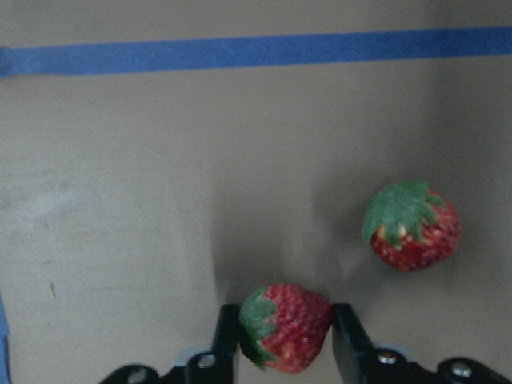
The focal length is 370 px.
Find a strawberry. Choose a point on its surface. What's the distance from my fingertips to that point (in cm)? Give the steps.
Where the fingertips would meet: pixel (285, 327), depth ≈ 16.0 cm
Strawberry: pixel (411, 227), depth ≈ 12.1 cm
Ahead = object depth − fingertip depth = 12.1 − 16.0 = -3.9 cm
Right of the fingertips ≈ 3.8 cm
Down from the fingertips ≈ -4.7 cm
Straight-line distance = √(ahead² + right² + down²) = √((-3.9)² + 3.8² + (-4.7)²) = 7.2 cm
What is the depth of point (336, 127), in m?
0.14
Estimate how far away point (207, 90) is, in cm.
13.2
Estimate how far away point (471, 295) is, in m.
0.16
